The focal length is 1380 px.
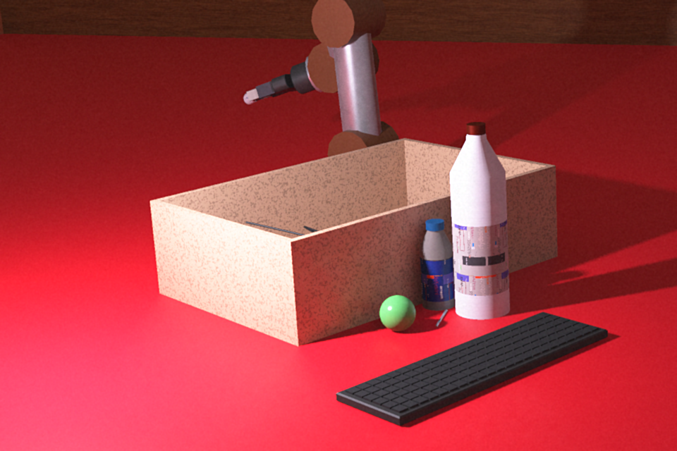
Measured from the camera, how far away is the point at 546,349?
202.2cm

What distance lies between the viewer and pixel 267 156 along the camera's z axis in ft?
11.355

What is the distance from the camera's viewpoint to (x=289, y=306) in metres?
2.141

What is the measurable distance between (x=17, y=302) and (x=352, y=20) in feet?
2.841

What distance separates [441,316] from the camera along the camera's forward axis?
223.0 centimetres

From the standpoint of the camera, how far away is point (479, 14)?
198.59 inches

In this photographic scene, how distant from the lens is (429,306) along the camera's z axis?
226.9 cm

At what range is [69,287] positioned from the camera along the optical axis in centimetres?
251.2

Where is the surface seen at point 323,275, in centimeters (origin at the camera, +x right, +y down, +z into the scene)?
(-2.4, 7.8, 215.5)

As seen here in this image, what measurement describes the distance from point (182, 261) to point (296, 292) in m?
0.315

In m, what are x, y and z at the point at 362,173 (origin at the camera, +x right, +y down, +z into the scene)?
(0.047, -0.101, 2.691)

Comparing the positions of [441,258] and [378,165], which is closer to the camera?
[441,258]

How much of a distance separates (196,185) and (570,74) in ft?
5.155

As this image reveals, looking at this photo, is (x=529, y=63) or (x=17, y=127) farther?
(x=529, y=63)

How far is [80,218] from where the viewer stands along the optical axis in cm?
298.3

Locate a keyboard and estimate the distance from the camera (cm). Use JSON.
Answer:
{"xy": [469, 368], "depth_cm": 197.4}

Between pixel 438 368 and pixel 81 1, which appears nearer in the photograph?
pixel 438 368

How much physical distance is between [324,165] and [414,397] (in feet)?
2.732
